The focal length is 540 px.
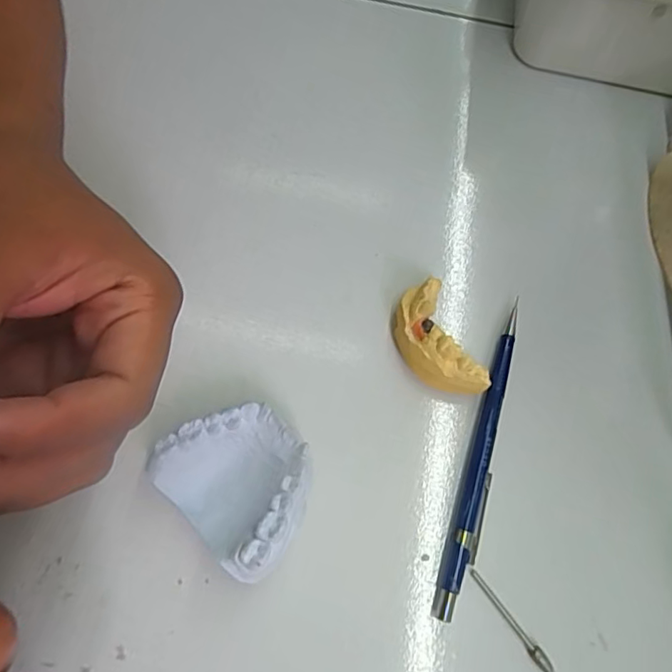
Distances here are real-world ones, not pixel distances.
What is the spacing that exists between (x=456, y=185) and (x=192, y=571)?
0.329m

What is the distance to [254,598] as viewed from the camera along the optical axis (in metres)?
0.222

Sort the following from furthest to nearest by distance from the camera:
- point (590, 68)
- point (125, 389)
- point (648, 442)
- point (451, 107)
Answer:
point (451, 107) > point (590, 68) > point (648, 442) > point (125, 389)

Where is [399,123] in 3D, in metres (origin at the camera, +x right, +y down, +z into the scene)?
(0.050, -0.167, 0.409)

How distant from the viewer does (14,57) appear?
0.720 feet

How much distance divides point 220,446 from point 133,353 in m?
0.075

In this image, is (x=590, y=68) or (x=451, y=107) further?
(x=451, y=107)

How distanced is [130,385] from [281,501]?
8.0cm

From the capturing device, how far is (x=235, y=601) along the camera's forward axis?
0.726ft

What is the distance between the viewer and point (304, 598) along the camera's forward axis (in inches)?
8.76

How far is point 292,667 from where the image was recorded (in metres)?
0.215

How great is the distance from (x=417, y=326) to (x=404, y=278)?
0.101 ft

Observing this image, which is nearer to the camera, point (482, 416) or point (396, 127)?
point (482, 416)

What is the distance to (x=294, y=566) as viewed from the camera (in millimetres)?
225

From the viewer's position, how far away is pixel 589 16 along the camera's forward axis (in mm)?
281

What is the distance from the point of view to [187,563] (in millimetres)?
224

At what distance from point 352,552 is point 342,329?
0.314 feet

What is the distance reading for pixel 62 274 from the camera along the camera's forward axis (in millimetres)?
170

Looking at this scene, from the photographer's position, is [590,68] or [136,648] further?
[590,68]

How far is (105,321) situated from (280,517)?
9.5 centimetres

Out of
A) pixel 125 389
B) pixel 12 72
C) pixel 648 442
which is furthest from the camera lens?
pixel 648 442

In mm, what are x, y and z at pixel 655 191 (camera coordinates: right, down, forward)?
(96, -43, 151)

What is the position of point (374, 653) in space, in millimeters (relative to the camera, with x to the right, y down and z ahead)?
(16, 119, 216)
